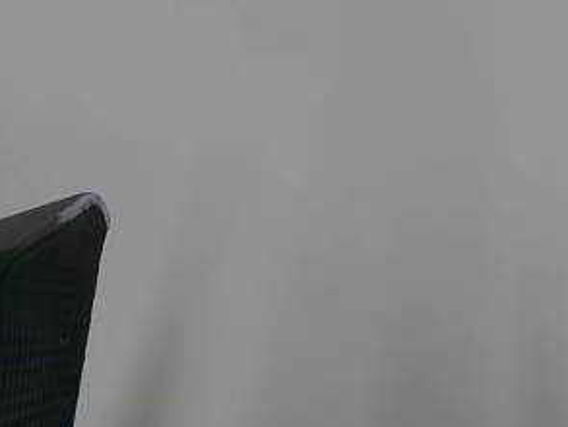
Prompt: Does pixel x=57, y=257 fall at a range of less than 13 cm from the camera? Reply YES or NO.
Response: YES

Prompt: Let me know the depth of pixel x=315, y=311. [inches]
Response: It's 7.0 in away.

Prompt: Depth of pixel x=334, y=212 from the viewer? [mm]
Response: Approximately 196 mm.

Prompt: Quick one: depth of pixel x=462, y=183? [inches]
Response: Looks like 7.8 in.

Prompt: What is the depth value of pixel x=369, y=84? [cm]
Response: That's 22.7 cm.

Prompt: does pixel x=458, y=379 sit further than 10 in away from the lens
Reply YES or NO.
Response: NO

